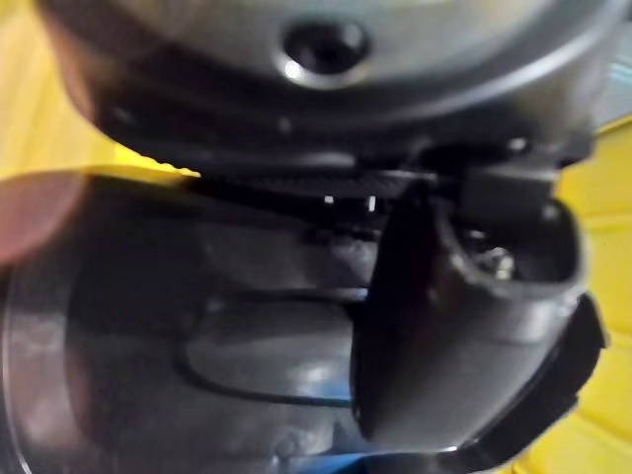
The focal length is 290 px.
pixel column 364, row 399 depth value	3.0in
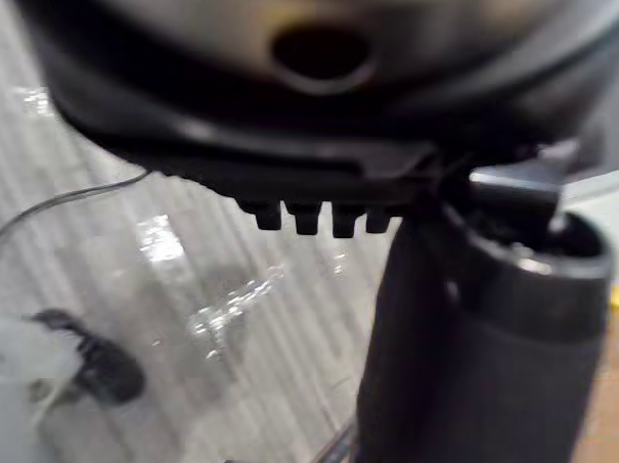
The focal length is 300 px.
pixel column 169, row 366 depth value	21.8in
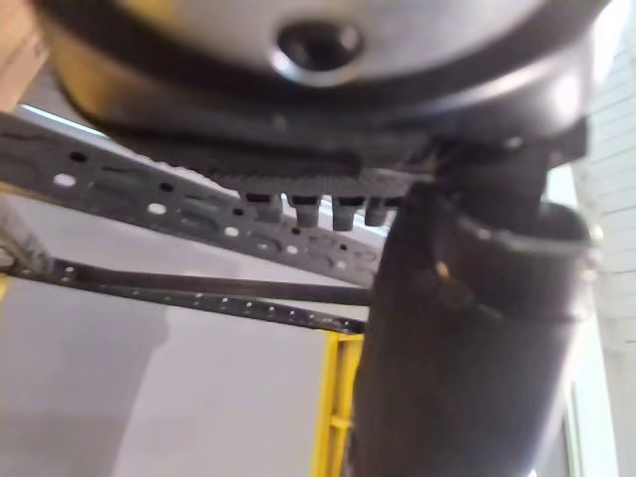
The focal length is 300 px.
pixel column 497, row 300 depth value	1.9in
